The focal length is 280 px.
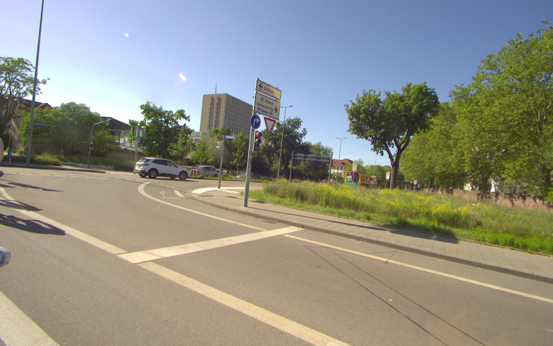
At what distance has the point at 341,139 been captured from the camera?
7385cm

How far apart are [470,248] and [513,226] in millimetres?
3540

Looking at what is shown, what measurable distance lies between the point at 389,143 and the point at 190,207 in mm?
20515

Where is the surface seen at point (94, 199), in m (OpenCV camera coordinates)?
(-6.42, 0.65, 9.96)

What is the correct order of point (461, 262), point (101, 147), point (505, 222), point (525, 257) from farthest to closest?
point (101, 147) → point (505, 222) → point (525, 257) → point (461, 262)

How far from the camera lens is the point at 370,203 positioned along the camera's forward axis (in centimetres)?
1333

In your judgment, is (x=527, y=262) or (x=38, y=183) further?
(x=38, y=183)

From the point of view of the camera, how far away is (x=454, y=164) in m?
38.0

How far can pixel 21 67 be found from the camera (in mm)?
50466

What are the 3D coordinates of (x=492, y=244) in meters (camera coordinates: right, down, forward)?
(7.08, 2.01, 9.38)

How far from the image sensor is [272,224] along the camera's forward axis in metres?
9.62

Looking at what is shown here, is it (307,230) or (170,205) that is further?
(170,205)

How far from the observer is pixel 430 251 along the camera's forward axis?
7773 millimetres

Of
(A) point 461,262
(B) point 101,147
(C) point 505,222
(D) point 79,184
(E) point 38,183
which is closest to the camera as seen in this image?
(A) point 461,262

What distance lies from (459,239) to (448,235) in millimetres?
436

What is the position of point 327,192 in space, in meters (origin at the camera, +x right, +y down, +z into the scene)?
(2.53, 0.57, 14.56)

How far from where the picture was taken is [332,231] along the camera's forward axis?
9150mm

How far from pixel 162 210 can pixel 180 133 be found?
4656 cm

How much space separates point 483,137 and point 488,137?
58 centimetres

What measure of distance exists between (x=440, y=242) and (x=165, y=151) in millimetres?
48798

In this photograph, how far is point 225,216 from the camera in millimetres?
10147

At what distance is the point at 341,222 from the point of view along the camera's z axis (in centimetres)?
1078

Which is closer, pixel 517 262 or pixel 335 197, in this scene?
pixel 517 262
